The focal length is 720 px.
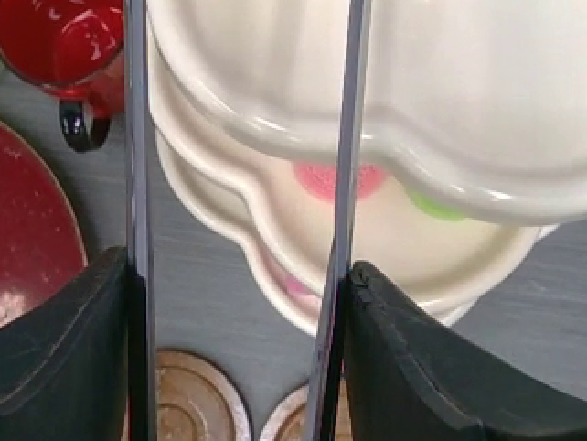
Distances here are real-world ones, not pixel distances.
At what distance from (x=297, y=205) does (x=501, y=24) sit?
0.449ft

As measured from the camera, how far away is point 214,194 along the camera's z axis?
18.56 inches

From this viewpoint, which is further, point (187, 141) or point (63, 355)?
point (187, 141)

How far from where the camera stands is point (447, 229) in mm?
336

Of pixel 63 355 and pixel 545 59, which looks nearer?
pixel 63 355

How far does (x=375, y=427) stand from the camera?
109mm

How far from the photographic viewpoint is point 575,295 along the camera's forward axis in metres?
0.460

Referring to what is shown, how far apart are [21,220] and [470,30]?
360mm

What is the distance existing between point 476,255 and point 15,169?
32.1cm

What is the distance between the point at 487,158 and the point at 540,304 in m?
0.271

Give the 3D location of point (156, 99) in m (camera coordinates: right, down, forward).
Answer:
(-0.065, -0.058, 0.336)

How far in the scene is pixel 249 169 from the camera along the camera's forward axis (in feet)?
1.092

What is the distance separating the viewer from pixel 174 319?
0.475 metres

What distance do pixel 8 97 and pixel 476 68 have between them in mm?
379

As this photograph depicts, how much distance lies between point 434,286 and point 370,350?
8.57 inches

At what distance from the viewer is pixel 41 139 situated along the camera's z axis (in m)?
0.492

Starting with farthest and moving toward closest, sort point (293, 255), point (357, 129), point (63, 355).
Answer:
point (293, 255), point (357, 129), point (63, 355)

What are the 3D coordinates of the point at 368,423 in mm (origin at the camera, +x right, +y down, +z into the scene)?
(12, 32, 114)

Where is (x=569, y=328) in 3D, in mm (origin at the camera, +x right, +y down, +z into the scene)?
(171, 67, 459)

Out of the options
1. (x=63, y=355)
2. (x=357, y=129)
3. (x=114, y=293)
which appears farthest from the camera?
(x=357, y=129)

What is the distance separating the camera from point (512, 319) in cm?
46.1

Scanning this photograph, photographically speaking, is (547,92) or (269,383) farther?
(269,383)

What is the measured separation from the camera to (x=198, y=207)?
46.5cm
